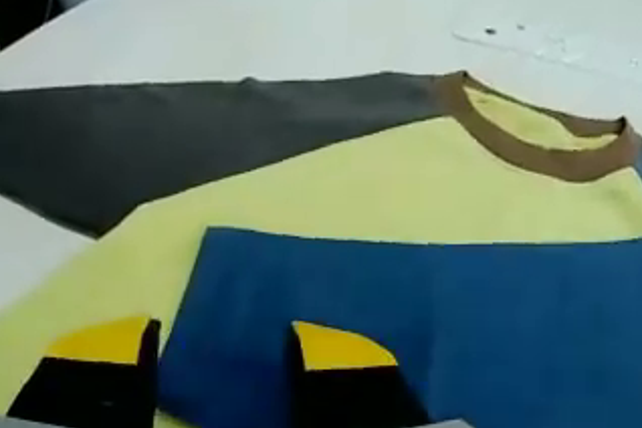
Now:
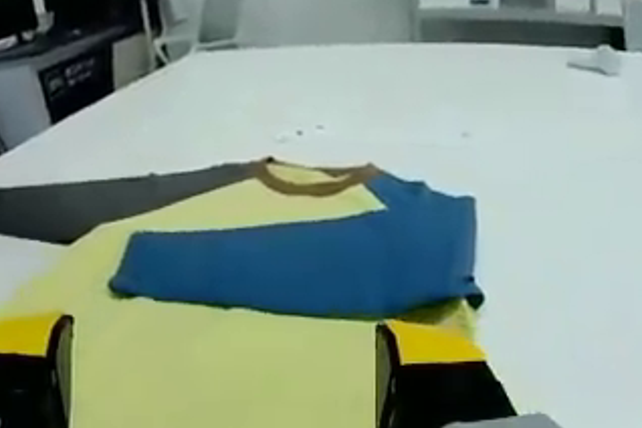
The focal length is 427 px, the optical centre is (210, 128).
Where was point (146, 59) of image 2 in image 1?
out of view
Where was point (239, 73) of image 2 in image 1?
out of view
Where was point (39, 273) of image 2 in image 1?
[21, 301]
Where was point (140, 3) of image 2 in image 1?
out of view
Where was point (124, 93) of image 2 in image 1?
out of view
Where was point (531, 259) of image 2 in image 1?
out of view
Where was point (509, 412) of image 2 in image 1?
on the gripper
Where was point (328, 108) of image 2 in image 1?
out of view
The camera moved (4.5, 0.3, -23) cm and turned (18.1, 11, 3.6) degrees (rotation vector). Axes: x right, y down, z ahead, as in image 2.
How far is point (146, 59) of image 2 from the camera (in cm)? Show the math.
Same point in image 1: out of view, so can't triangulate
Estimated depth ≈ 280.5 cm
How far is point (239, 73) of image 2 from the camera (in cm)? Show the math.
Same point in image 1: out of view, so can't triangulate
Estimated depth ≈ 93.4 cm
